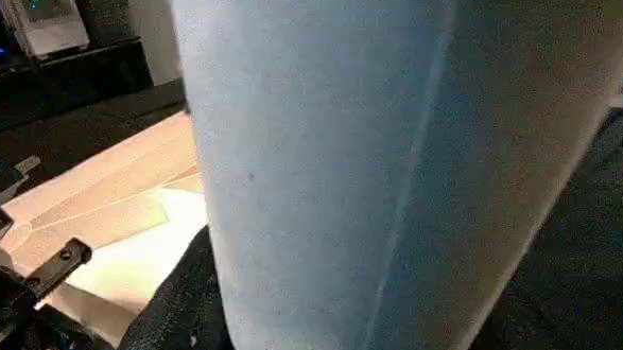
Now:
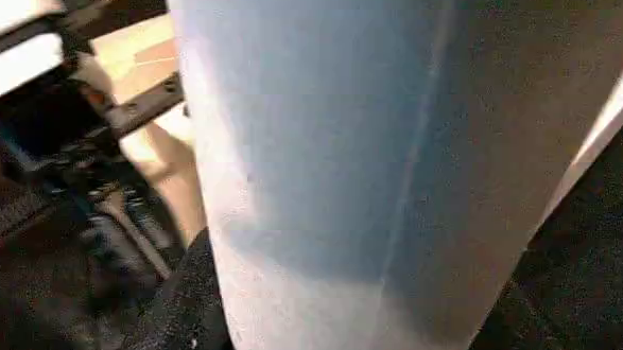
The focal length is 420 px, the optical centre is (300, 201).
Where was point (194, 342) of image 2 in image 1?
on the gripper
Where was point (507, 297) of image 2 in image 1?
on the gripper
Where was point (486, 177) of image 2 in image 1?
on the gripper
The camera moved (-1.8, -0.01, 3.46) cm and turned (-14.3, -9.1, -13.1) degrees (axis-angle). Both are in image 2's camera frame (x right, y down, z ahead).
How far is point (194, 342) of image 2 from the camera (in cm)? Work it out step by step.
Same point in image 1: it moves with the camera, so can't triangulate
Estimated depth: about 6.8 cm
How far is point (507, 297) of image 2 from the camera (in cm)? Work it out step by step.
Same point in image 1: it moves with the camera, so can't triangulate
Estimated depth: about 8.0 cm
